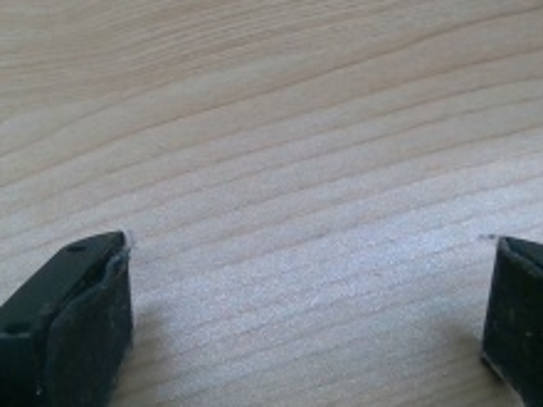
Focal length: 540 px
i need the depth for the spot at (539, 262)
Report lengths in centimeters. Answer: around 8.0 centimeters
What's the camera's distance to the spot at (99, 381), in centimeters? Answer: around 7.5 centimeters
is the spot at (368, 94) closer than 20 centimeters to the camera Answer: yep
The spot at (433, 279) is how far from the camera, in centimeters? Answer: around 11.3 centimeters
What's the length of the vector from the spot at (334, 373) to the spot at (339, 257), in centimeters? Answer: around 2.5 centimeters
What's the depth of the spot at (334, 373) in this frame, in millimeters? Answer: around 101 millimeters
